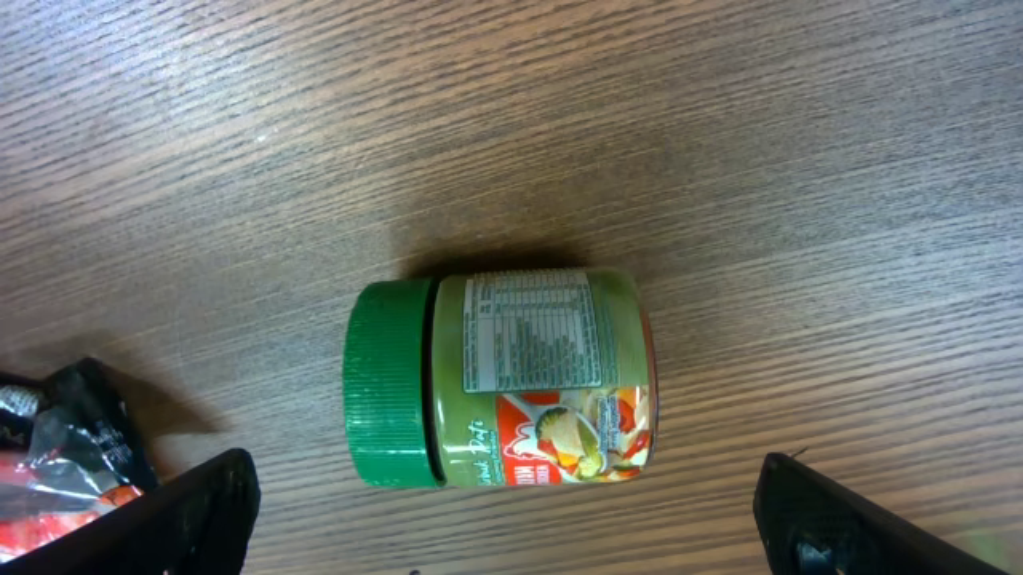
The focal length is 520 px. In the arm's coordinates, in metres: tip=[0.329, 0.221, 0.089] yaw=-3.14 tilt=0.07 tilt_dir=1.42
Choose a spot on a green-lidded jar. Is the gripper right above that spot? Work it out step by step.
Green-lidded jar: at (499, 379)
Going straight down, the gripper lands at: (508, 326)
Gap right in the image ≈ -0.002 m
Gap up in the image ≈ -0.009 m
Image right, in the arm's axes = (cos(yaw), sin(yaw)) = (cos(-3.14), sin(-3.14)) = (-1.000, -0.002)
Image up, in the arm's axes = (-sin(yaw), cos(yaw)) = (0.002, -1.000)
Move = gap right × image right + gap up × image up = -0.002 × (-1.000, -0.002) + (-0.009) × (0.002, -1.000) = (0.002, 0.009) m
Goal = tip + move = (0.329, 0.221) + (0.002, 0.009) = (0.331, 0.230) m
Length of the move = √(0.002² + 0.009²) = 0.009 m
Lined up (within 0.02 m)? 0.009 < 0.02, so yes
